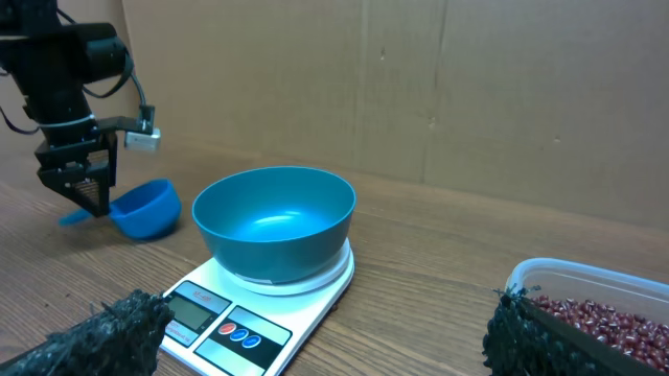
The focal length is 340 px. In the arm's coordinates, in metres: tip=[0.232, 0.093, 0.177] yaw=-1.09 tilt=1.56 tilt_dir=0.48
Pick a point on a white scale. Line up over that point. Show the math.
White scale: pixel (243, 325)
Where the gripper would land: below the image
Error right in the image ≈ -0.079 m
Error up in the image ≈ 0.153 m
Image right, in the arm's axes = (cos(yaw), sin(yaw)) = (cos(-1.09), sin(-1.09)) = (0.462, -0.887)
Image up, in the arm's axes = (-sin(yaw), cos(yaw)) = (0.887, 0.462)
Move = error right * image right + error up * image up = -0.079 * (0.462, -0.887) + 0.153 * (0.887, 0.462) = (0.099, 0.141) m
Target = tip + move = (0.232, 0.093) + (0.099, 0.141) = (0.331, 0.234) m
Distance to move = sqrt(0.099^2 + 0.141^2) = 0.172 m
Lined up before the move (within 0.02 m)? 0.172 >= 0.02, so no
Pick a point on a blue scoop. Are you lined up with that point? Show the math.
Blue scoop: pixel (144, 212)
Where the gripper would land: below the image
Error right in the image ≈ -0.241 m
Error up in the image ≈ 0.308 m
Image right, in the arm's axes = (cos(yaw), sin(yaw)) = (cos(-1.09), sin(-1.09)) = (0.462, -0.887)
Image up, in the arm's axes = (-sin(yaw), cos(yaw)) = (0.887, 0.462)
Move = error right * image right + error up * image up = -0.241 * (0.462, -0.887) + 0.308 * (0.887, 0.462) = (0.162, 0.356) m
Target = tip + move = (0.232, 0.093) + (0.162, 0.356) = (0.394, 0.449) m
Distance to move = sqrt(0.162^2 + 0.356^2) = 0.391 m
Lined up (within 0.02 m)? 0.391 >= 0.02, so no
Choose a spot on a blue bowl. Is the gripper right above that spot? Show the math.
Blue bowl: pixel (273, 213)
Where the gripper would land: below the image
Error right in the image ≈ -0.074 m
Error up in the image ≈ 0.306 m
Image right, in the arm's axes = (cos(yaw), sin(yaw)) = (cos(-1.09), sin(-1.09)) = (0.462, -0.887)
Image up, in the arm's axes = (-sin(yaw), cos(yaw)) = (0.887, 0.462)
Move = error right * image right + error up * image up = -0.074 * (0.462, -0.887) + 0.306 * (0.887, 0.462) = (0.237, 0.207) m
Target = tip + move = (0.232, 0.093) + (0.237, 0.207) = (0.469, 0.300) m
Distance to move = sqrt(0.237^2 + 0.207^2) = 0.315 m
Lined up (within 0.02 m)? 0.315 >= 0.02, so no
